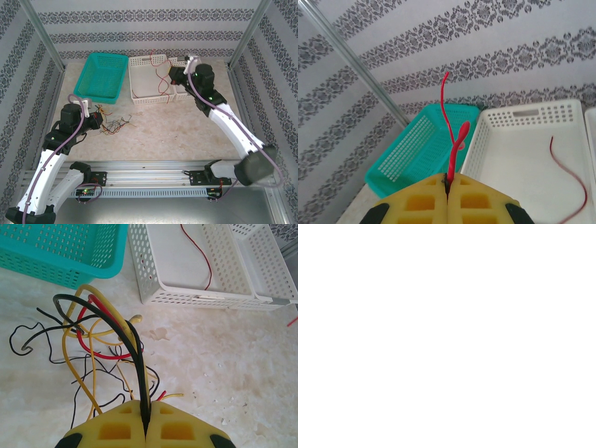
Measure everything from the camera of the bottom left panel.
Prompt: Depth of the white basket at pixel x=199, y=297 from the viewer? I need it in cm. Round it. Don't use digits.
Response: thirty-nine centimetres

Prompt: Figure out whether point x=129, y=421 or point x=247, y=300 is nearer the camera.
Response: point x=129, y=421

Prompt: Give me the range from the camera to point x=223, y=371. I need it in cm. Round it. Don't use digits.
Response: forty-five centimetres

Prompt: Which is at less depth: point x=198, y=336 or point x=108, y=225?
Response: point x=108, y=225

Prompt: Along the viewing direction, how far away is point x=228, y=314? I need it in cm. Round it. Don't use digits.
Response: fifty-two centimetres

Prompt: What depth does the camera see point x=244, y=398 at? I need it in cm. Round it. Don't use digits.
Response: forty-five centimetres

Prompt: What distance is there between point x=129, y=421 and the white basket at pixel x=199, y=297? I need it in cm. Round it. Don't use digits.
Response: thirty-five centimetres

